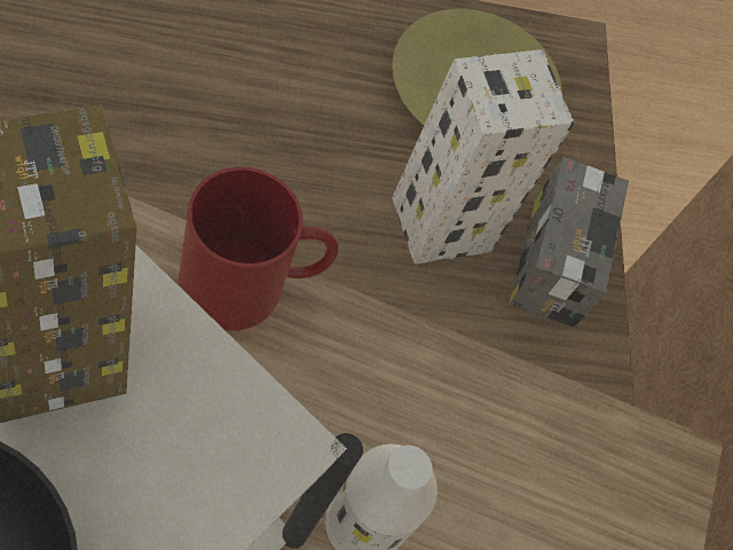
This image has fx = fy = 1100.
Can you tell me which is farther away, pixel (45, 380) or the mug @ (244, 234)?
the mug @ (244, 234)

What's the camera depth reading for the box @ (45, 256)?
roughly 47.1 centimetres

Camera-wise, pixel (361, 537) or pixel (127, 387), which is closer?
pixel (127, 387)

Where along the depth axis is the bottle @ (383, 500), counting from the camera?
roughly 74.4 centimetres

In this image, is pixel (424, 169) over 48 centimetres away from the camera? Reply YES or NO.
YES

